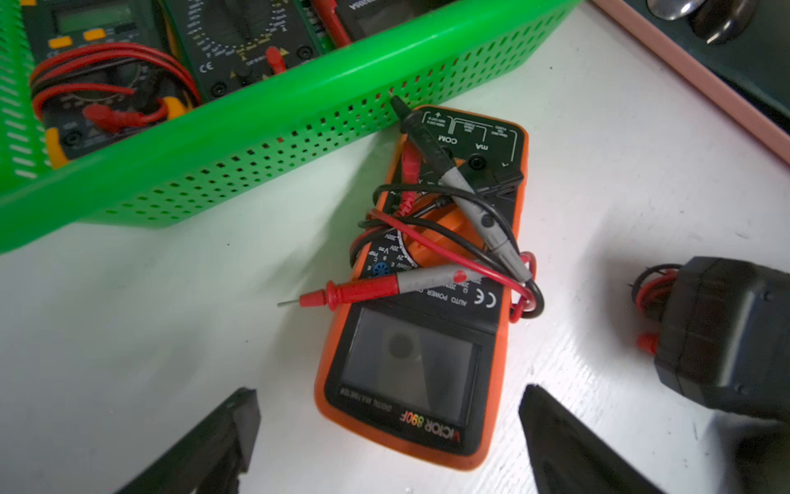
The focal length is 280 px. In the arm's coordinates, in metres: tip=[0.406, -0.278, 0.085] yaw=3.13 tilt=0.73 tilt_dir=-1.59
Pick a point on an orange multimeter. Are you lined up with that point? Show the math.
Orange multimeter: at (420, 324)
Where the gripper would land if lowered straight down: (390, 381)
Gap right in the image ≈ 0.014 m
Gap up in the image ≈ 0.022 m
Image right, in the arm's axes = (cos(yaw), sin(yaw)) = (cos(3.13), sin(3.13)) = (-1.000, 0.012)
Image up, in the arm's axes = (-sin(yaw), cos(yaw)) = (-0.012, -1.000)
Move = gap right * image right + gap up * image up = 0.014 * (-1.000, 0.012) + 0.022 * (-0.012, -1.000) = (-0.014, -0.022) m
Target = tip + move = (0.406, -0.278) + (-0.014, -0.022) = (0.392, -0.300) m
Distance to move = sqrt((-0.014)^2 + (-0.022)^2) = 0.026 m
Lined up (within 0.02 m)? 0.026 >= 0.02, so no
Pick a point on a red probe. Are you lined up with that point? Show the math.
Red probe: at (358, 292)
Where the gripper would land if lowered straight down: (390, 381)
Gap right in the image ≈ -0.014 m
Gap up in the image ≈ 0.036 m
Image right, in the arm's axes = (cos(yaw), sin(yaw)) = (cos(3.13), sin(3.13)) = (-1.000, 0.012)
Image up, in the arm's axes = (-sin(yaw), cos(yaw)) = (-0.012, -1.000)
Move = gap right * image right + gap up * image up = -0.014 * (-1.000, 0.012) + 0.036 * (-0.012, -1.000) = (0.014, -0.036) m
Target = tip + move = (0.406, -0.278) + (0.014, -0.036) = (0.420, -0.314) m
Distance to move = sqrt(0.014^2 + (-0.036)^2) = 0.039 m
Lined up (within 0.02 m)? 0.039 >= 0.02, so no
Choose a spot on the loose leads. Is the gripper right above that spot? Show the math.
Loose leads: at (463, 243)
Where the gripper would land if lowered straight down: (390, 381)
Gap right in the image ≈ 0.031 m
Gap up in the image ≈ 0.054 m
Image right, in the arm's axes = (cos(yaw), sin(yaw)) = (cos(3.13), sin(3.13)) = (-1.000, 0.012)
Image up, in the arm's axes = (-sin(yaw), cos(yaw)) = (-0.012, -1.000)
Move = gap right * image right + gap up * image up = 0.031 * (-1.000, 0.012) + 0.054 * (-0.012, -1.000) = (-0.032, -0.054) m
Target = tip + move = (0.406, -0.278) + (-0.032, -0.054) = (0.374, -0.332) m
Distance to move = sqrt((-0.032)^2 + (-0.054)^2) = 0.063 m
Lined up (within 0.02 m)? 0.063 >= 0.02, so no
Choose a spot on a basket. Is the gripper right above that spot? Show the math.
Basket: at (265, 107)
Where the gripper would land if lowered straight down: (390, 381)
Gap right in the image ≈ -0.042 m
Gap up in the image ≈ 0.089 m
Image right, in the arm's axes = (cos(yaw), sin(yaw)) = (cos(3.13), sin(3.13)) = (-1.000, 0.012)
Image up, in the arm's axes = (-sin(yaw), cos(yaw)) = (-0.012, -1.000)
Move = gap right * image right + gap up * image up = -0.042 * (-1.000, 0.012) + 0.089 * (-0.012, -1.000) = (0.041, -0.090) m
Target = tip + move = (0.406, -0.278) + (0.041, -0.090) = (0.447, -0.368) m
Distance to move = sqrt(0.041^2 + (-0.090)^2) = 0.099 m
Lined up (within 0.02 m)? 0.099 >= 0.02, so no
